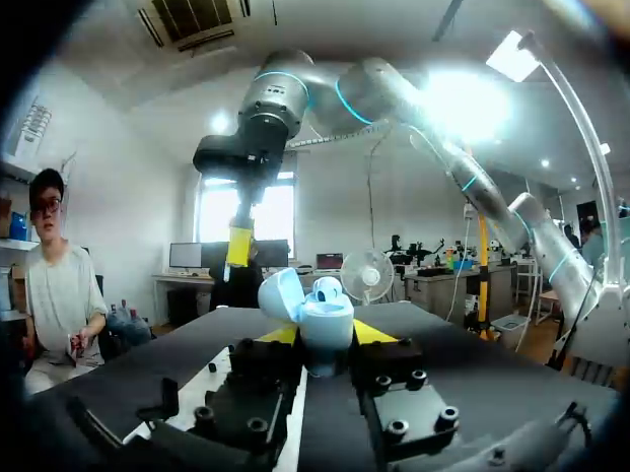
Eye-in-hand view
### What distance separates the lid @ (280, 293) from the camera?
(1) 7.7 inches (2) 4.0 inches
2

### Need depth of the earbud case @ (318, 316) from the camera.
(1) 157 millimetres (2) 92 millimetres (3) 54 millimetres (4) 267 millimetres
2

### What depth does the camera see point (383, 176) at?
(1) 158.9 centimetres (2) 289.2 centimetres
2

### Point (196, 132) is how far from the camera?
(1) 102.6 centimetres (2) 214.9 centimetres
2

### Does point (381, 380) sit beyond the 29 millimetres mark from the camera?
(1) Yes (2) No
1

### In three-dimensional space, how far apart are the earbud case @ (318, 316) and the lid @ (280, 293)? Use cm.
2.2 centimetres.

